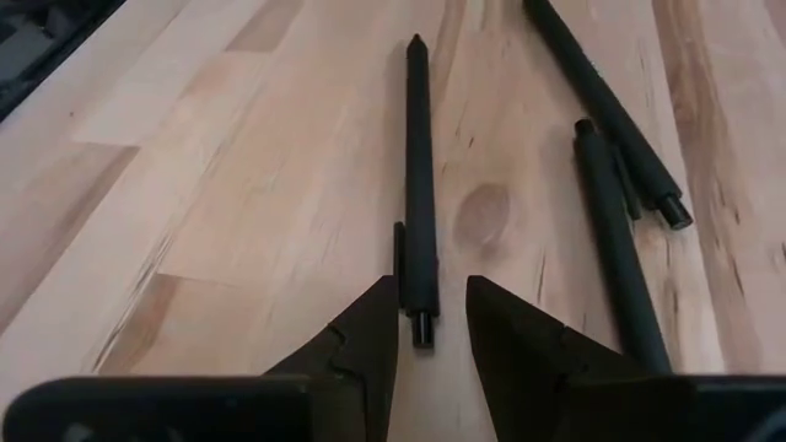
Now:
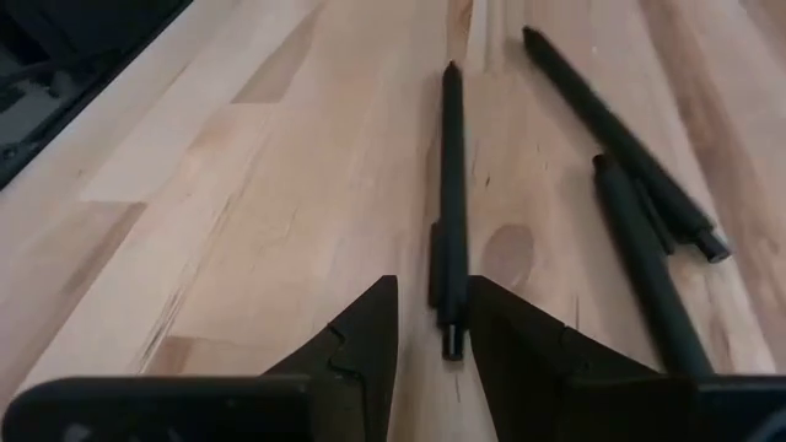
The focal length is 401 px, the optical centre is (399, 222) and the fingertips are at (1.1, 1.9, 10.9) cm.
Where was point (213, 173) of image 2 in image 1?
[204, 121]
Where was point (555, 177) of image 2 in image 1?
[538, 137]
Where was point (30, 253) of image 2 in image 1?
[25, 191]
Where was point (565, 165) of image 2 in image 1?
[549, 125]
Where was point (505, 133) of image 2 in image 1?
[494, 93]
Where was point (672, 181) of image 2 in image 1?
[649, 150]
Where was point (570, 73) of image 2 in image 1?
[564, 38]
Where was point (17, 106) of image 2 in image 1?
[9, 41]
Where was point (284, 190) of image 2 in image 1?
[273, 140]
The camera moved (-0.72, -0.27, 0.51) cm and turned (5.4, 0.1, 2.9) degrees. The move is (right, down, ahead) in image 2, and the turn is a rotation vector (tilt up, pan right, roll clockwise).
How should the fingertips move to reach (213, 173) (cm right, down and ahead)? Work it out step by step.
Same point in image 1: (204, 121)
Lens distortion: small
With the camera's turn undone = (204, 121) rotated by (-5.4, -0.1, -2.9) degrees = (203, 170)
Parallax in x = 203 - 213 = -10 px
Pixels from centre = 203 - 399 = -196 px
Depth = (focal length · move right - pixels from centre · move ahead) / parallax = (401 · (-0.72) - (-196) · 0.51) / (-10) = (-288.72 - (-99.96)) / (-10) = -188.76 / (-10) = 18.9 cm
Right of the camera = (x - centre x) · depth / focal length = (213 - 399) · 18.9 / 401 = -8.8 cm
Down from the camera = (y - centre y) · depth / focal length = (173 - 222) · 18.9 / 401 = -2.3 cm
From the fingertips = (right, down, depth) - fingertips = (-8.8, -2.3, 18.9) - (1.1, 1.9, 10.9) = (-9.9, -4.2, 8.0) cm
Would closing now pinch that exact spot? no
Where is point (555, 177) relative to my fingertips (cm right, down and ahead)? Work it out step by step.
Same point in image 1: (538, 137)
Lens distortion: small
With the camera's turn undone = (538, 137) rotated by (-5.4, -0.1, -2.9) degrees = (532, 169)
Parallax in x = 532 - 555 = -23 px
Pixels from centre = 532 - 399 = 133 px
Depth = (focal length · move right - pixels from centre · move ahead) / parallax = (401 · (-0.72) - 133 · 0.51) / (-23) = (-288.72 - 67.83) / (-23) = -356.55 / (-23) = 15.5 cm
Right of the camera = (x - centre x) · depth / focal length = (555 - 399) · 15.5 / 401 = 6.0 cm
Down from the camera = (y - centre y) · depth / focal length = (177 - 222) · 15.5 / 401 = -1.7 cm
From the fingertips = (right, down, depth) - fingertips = (6.0, -1.7, 15.5) - (1.1, 1.9, 10.9) = (4.9, -3.6, 4.6) cm
Would closing now pinch that exact spot? no
